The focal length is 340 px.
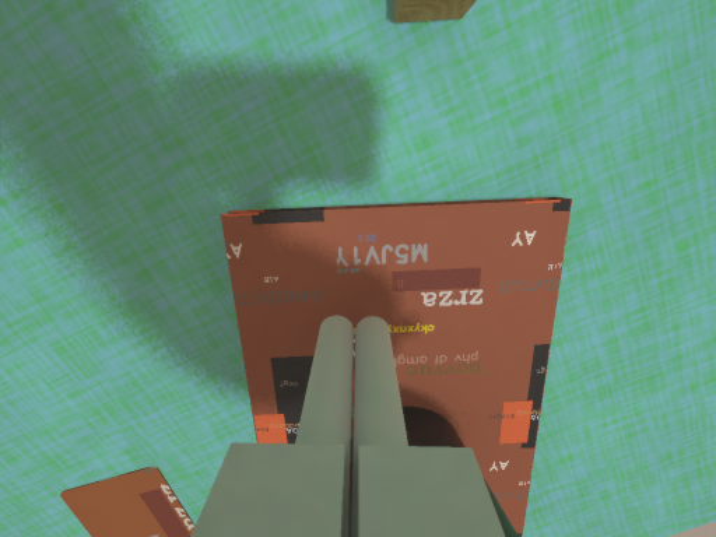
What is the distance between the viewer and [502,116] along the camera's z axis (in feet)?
0.415

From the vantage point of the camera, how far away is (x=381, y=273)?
0.439 ft

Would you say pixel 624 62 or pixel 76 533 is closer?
pixel 624 62

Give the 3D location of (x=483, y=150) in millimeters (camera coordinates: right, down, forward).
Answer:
(48, -45, 130)

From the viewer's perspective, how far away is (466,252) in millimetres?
132

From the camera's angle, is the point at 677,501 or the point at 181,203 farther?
the point at 677,501

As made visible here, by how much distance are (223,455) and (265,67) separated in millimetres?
174

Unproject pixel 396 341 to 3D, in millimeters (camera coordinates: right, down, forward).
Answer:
(16, 31, 143)

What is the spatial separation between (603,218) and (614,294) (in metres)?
0.035

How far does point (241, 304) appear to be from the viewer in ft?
0.446

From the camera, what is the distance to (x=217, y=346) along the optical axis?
15.2 cm

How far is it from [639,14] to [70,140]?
207 millimetres

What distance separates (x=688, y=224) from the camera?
141 mm

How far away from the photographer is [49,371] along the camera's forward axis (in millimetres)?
153

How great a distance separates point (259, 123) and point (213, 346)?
0.096m

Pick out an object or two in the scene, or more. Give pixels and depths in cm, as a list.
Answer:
- book (434, 304): 13.8 cm

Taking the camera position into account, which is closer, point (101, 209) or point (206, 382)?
point (101, 209)

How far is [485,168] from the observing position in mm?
132
